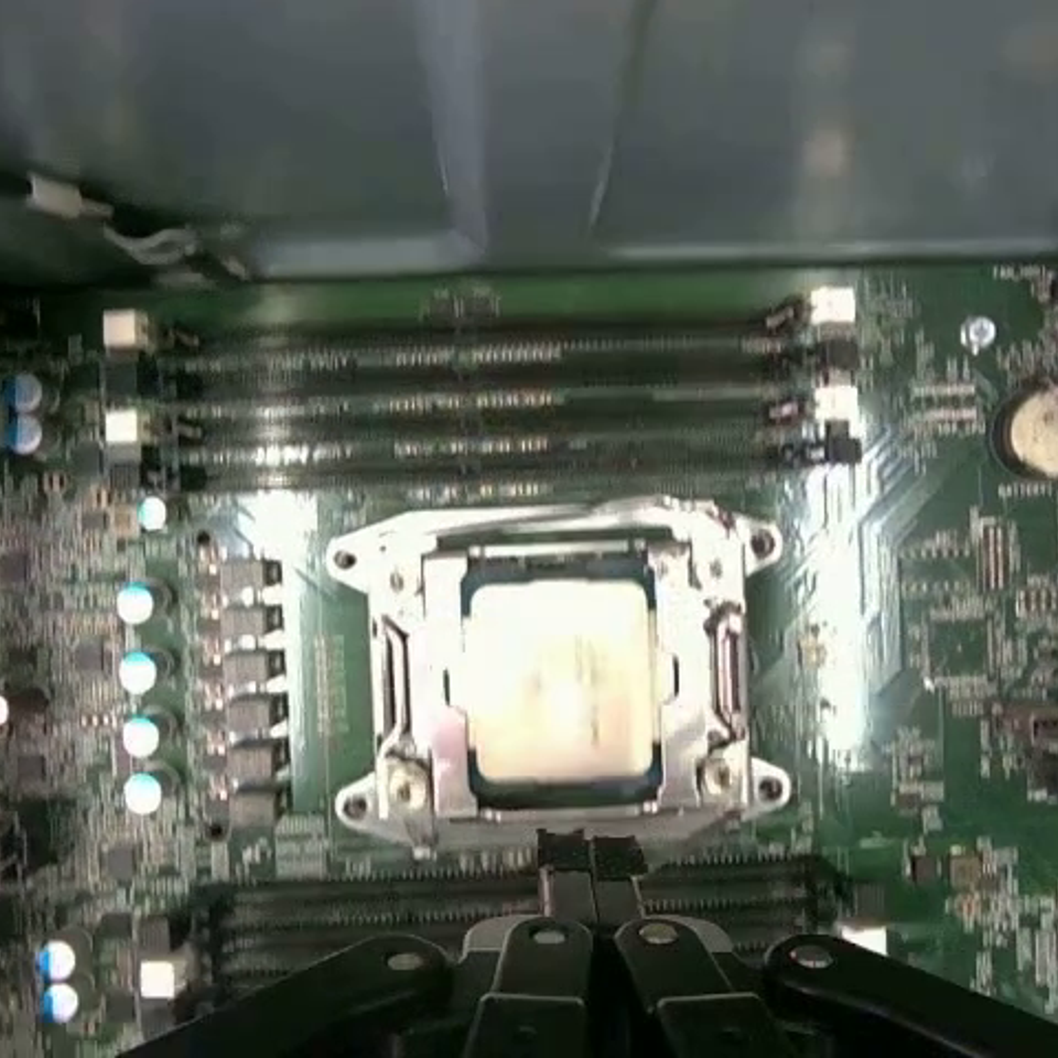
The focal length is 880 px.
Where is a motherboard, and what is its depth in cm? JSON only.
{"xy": [256, 605], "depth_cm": 19.3}
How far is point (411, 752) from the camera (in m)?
0.20
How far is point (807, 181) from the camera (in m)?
0.16
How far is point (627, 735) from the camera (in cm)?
19.3
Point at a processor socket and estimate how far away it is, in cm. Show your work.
Pixel: (560, 649)
Edge pixels: (373, 680), (745, 666)
Size in the image = √((745 - 373)² + (680 - 666)²) = 372 px
Real size ≈ 8.3 cm
Distance from the camera = focal length × real size / size in the image = 880 × 8.3 / 372 = 19.6 cm
